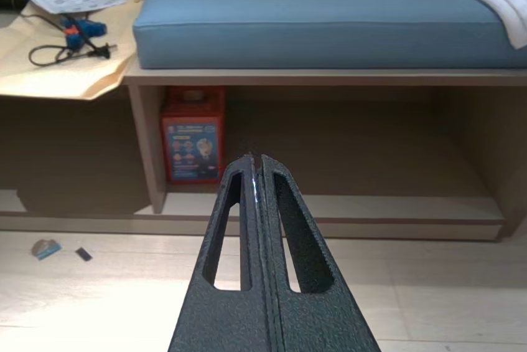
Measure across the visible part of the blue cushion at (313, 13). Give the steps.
Real span: about 57.5 cm
Endpoints: (140, 13), (494, 13)
Apparent span = 494 - 140 = 354 px
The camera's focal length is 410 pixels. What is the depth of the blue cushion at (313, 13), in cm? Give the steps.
Distance = focal length * real span / apparent span = 410 * 57.5 / 354 = 66.6 cm
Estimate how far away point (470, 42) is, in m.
0.663
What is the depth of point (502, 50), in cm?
66.6
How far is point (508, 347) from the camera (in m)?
0.765
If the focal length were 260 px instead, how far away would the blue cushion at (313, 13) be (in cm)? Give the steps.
Distance = focal length * real span / apparent span = 260 * 57.5 / 354 = 42.2 cm
